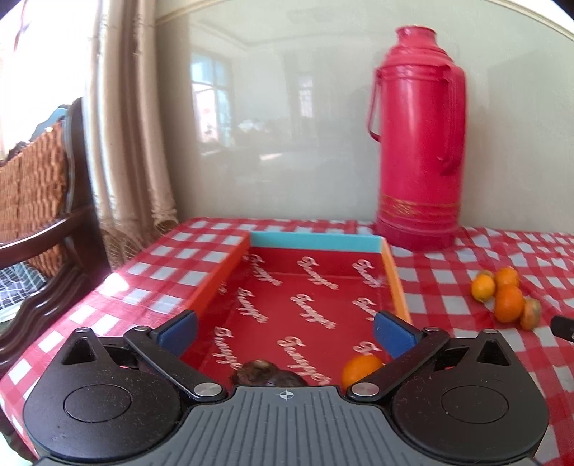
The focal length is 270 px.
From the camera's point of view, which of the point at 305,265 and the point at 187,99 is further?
the point at 187,99

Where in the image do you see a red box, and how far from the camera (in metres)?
(215,283), 0.250 metres

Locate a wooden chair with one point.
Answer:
(43, 200)

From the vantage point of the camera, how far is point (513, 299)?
0.671 feet

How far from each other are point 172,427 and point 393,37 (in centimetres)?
60.7

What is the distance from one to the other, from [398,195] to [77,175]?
29.84 inches

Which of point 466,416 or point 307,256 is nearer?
point 466,416

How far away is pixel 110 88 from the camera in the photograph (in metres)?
0.408

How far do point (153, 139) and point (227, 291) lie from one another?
17.58 inches

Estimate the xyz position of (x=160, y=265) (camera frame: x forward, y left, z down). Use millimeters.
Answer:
(390, 199, 29)

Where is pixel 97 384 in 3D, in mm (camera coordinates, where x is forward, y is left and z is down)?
(51, 51, 37)

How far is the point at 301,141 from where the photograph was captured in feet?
1.700

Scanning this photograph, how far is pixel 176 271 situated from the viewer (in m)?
0.372

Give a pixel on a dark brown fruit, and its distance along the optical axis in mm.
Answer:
[258, 371], 176 mm

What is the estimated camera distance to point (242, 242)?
1.034ft

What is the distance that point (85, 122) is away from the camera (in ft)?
1.487

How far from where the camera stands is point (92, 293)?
1.049ft

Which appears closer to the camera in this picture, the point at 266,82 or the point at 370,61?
the point at 370,61

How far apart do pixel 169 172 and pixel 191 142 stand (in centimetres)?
10.4

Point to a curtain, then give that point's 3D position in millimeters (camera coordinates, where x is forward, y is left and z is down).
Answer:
(125,118), at (471, 361, -289)

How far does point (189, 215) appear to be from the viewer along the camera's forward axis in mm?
656
